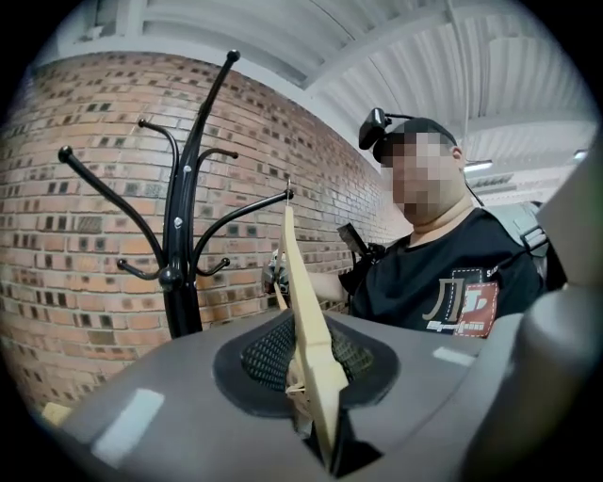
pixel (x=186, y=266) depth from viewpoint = 184 mm
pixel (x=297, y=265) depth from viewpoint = 123 mm
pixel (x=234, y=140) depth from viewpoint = 509 mm
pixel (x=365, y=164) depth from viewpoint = 1403 mm
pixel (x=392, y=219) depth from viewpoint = 1911 mm
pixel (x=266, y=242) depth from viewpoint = 590 mm
